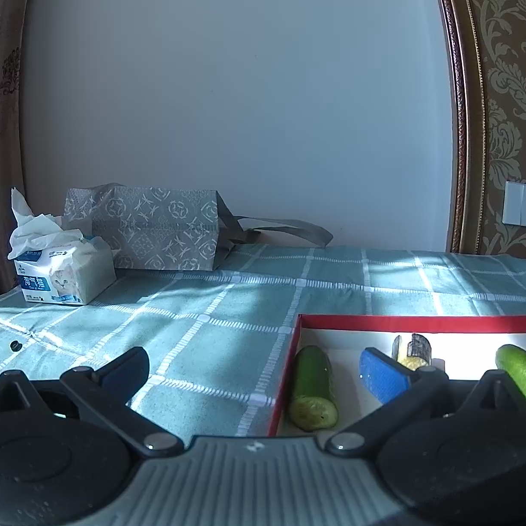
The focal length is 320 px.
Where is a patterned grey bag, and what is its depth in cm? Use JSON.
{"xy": [156, 229], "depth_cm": 47.3}
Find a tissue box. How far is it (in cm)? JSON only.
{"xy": [61, 272], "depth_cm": 36.5}
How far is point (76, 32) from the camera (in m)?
0.65
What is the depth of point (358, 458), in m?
0.06
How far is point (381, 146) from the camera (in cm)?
59.1
